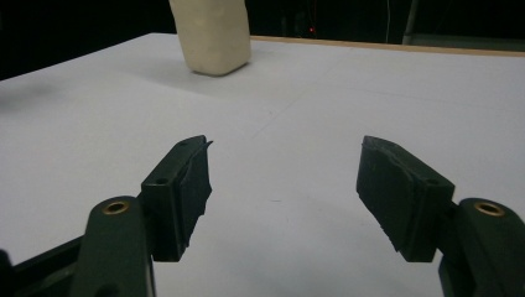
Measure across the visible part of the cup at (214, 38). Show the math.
Actual span ≈ 9.6 cm
Endpoints: (178, 38), (249, 38)
Span in the image = 249 - 178 = 71 px
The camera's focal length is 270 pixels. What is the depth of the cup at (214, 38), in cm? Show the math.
Depth = focal length * actual span / span in the image = 270 * 9.6 / 71 = 36.5 cm
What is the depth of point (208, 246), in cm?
15.7
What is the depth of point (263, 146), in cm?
23.1
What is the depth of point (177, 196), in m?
0.075
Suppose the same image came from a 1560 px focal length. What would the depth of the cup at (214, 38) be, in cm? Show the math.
Depth = focal length * actual span / span in the image = 1560 * 9.6 / 71 = 210.9 cm
